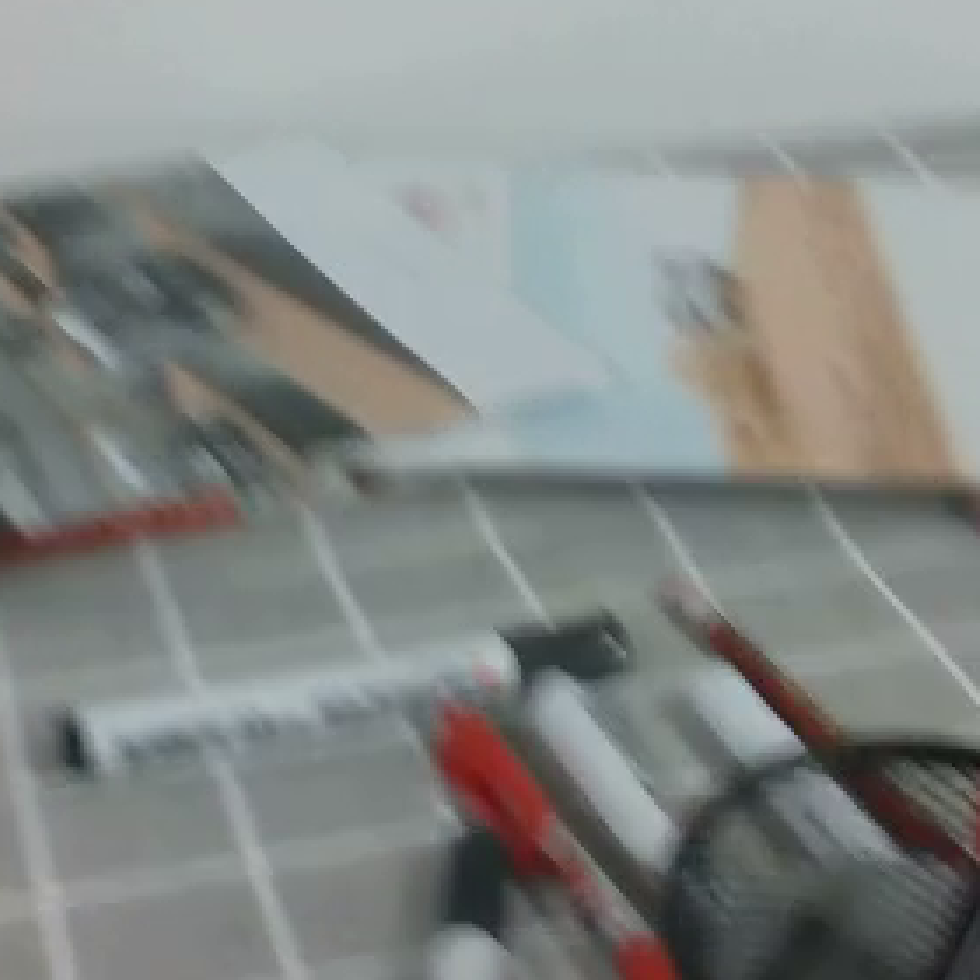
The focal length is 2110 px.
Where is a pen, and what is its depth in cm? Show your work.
Location: (113, 736)
Edges: (62, 745), (627, 643)
Span in pixels = √((627 - 62)² + (745 - 643)²) = 574 px
Physical span ≈ 14.5 cm
Distance = focal length × physical span / span in pixels = 2110 × 14.5 / 574 = 53.3 cm
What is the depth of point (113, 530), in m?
0.586
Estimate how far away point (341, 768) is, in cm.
51.7
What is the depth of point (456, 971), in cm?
44.1
